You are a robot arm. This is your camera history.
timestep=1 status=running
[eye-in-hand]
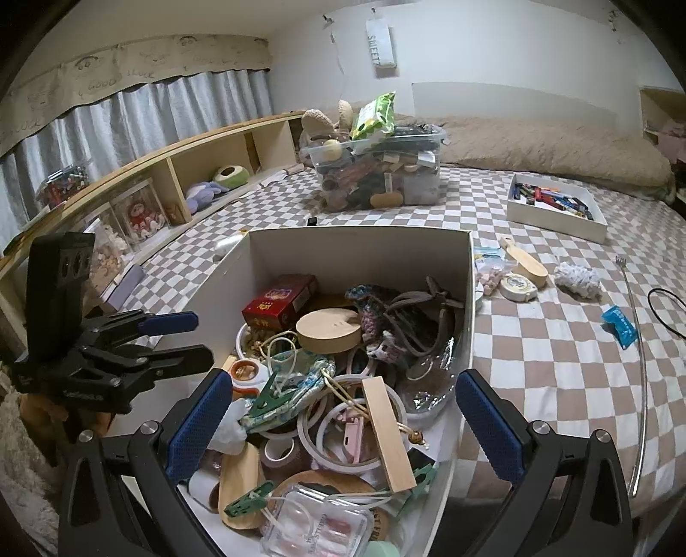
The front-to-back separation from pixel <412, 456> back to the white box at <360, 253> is 10.7 centimeters.
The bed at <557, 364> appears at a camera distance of 21.8 centimeters.
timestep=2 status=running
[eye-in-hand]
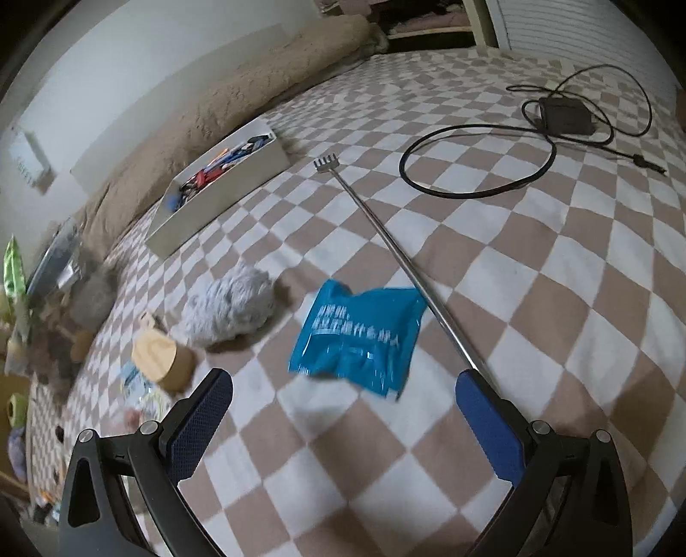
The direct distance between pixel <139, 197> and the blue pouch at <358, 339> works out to 94.0 centimeters.
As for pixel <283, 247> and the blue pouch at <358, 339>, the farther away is pixel <283, 247>.
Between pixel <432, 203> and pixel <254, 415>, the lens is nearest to pixel <254, 415>.
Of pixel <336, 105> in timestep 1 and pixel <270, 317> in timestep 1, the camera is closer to pixel <270, 317> in timestep 1.
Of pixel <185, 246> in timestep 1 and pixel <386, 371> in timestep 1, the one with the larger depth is pixel <185, 246> in timestep 1.
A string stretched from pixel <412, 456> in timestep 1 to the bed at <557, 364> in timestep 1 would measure 19.4 centimeters.
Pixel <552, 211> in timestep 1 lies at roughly 44.0 centimeters from the camera.
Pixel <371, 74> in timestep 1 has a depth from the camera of 106.6 centimeters.
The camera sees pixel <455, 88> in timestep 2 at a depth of 33.4 centimeters.
